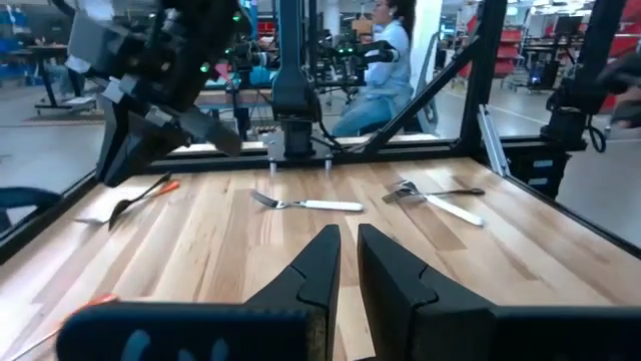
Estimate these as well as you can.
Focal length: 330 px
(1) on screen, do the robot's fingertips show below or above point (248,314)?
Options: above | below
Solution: above
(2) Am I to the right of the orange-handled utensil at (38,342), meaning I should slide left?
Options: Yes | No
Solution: Yes
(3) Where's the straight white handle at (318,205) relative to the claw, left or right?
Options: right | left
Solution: left
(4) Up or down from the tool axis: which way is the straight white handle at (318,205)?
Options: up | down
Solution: down
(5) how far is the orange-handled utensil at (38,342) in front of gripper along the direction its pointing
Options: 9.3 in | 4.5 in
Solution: 4.5 in
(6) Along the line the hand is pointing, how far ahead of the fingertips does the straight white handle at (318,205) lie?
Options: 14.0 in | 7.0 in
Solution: 14.0 in
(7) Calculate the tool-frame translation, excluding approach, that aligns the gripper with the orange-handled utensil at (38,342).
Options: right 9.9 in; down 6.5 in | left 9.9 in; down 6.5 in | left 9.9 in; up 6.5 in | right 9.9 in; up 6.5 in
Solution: left 9.9 in; down 6.5 in
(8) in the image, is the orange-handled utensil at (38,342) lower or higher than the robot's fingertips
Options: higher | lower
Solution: lower
